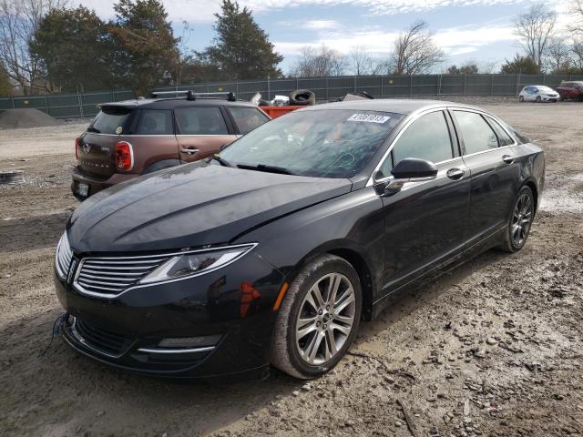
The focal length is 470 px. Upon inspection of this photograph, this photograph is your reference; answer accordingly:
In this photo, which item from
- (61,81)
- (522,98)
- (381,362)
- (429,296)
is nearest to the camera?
(381,362)

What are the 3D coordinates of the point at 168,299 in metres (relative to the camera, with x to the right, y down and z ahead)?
(-0.62, 0.41, 2.37)

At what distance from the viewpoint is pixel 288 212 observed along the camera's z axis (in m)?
2.75

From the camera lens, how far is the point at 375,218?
3123 millimetres

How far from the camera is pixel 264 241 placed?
255cm

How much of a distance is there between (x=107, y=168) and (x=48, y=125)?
3224cm

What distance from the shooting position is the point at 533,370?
2988 mm

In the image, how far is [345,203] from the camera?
3.00m

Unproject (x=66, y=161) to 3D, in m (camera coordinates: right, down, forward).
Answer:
(-6.24, -1.58, 13.00)

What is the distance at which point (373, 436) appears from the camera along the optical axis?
2428 millimetres

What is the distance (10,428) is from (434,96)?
44808 mm

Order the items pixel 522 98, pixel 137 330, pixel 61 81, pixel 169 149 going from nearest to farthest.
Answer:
pixel 137 330
pixel 169 149
pixel 522 98
pixel 61 81

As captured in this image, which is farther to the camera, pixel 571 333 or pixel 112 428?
pixel 571 333

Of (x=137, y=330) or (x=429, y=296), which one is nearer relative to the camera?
(x=137, y=330)

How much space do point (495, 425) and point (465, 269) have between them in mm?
2355

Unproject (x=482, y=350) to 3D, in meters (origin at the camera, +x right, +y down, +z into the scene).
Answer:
(1.31, 0.91, 3.23)

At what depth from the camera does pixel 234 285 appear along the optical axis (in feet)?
7.95

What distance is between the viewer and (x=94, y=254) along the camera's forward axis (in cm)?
261

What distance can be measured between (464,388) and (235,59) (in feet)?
176

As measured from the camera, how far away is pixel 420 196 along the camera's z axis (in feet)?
11.4

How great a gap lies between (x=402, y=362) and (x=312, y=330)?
703 millimetres

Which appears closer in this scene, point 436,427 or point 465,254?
point 436,427

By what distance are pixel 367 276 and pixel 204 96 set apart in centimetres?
484
